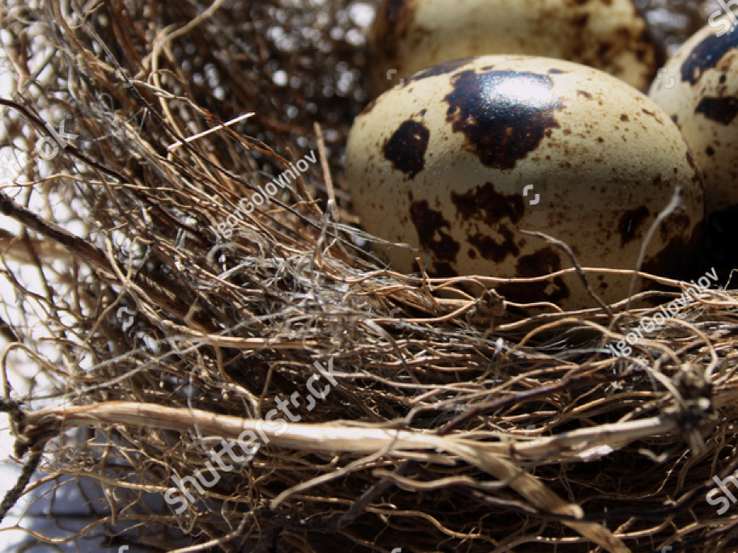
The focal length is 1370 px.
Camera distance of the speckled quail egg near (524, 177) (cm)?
12.4 centimetres.
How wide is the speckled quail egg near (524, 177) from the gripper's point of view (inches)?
0.9 inches.
